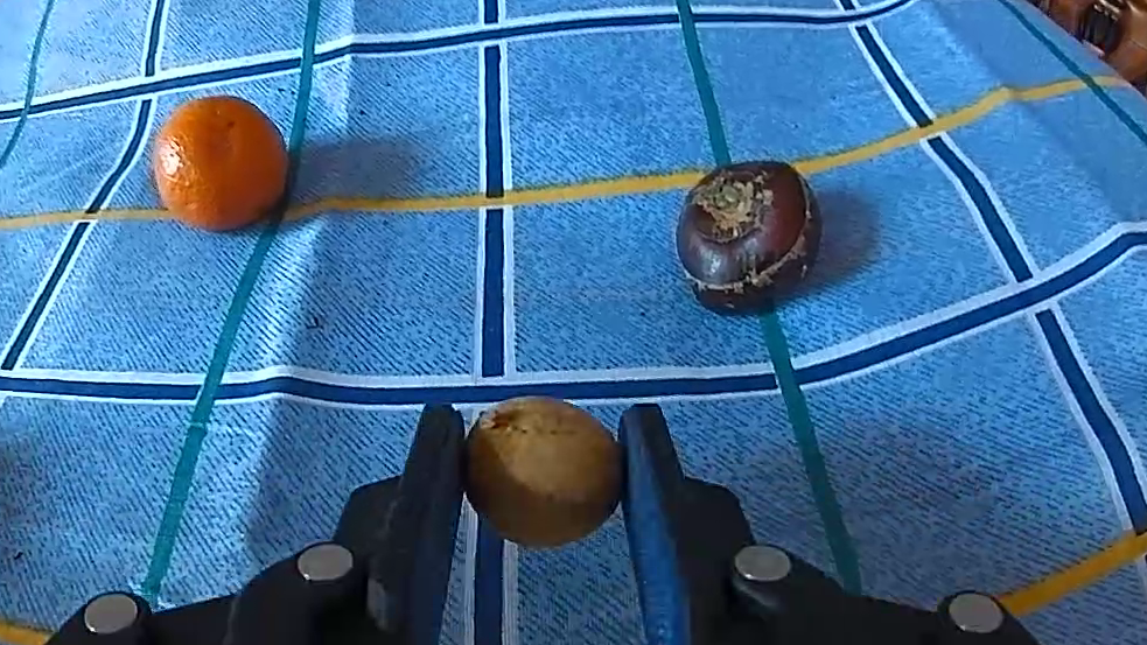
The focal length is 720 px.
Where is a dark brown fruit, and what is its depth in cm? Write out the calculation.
Position in the image: (749, 230)
Endpoints: (749, 162), (749, 310)
Span in pixels = 310 - 162 = 148 px
Real span ~ 4.2 cm
Distance = focal length * real span / span in pixels = 720 * 4.2 / 148 = 20.4 cm
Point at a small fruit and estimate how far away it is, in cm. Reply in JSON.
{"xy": [218, 156], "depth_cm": 21.0}
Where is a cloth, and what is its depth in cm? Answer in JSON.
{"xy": [1048, 341], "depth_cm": 15.6}
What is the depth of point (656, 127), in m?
0.247
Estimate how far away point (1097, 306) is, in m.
0.153
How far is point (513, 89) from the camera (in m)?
0.260
